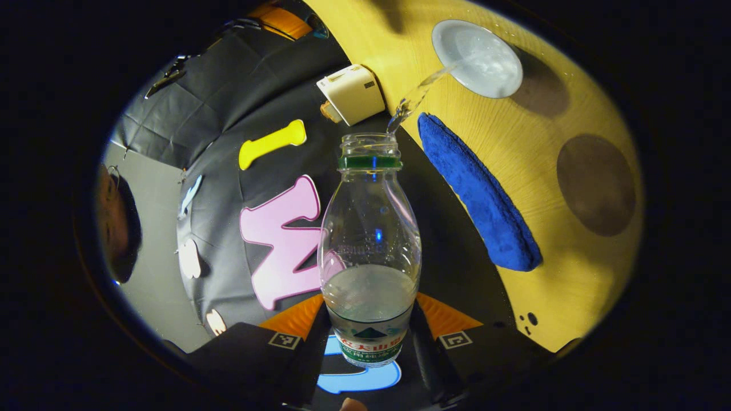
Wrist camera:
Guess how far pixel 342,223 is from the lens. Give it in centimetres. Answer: About 9.2 cm from the camera.
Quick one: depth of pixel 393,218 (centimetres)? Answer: 9.1 cm or so.
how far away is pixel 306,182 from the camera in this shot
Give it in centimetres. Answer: Estimated at 45.8 cm.
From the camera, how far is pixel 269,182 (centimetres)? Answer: Approximately 50.0 cm.
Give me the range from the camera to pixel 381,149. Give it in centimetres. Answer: I'd say 9.0 cm.
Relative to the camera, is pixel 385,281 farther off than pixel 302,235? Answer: no
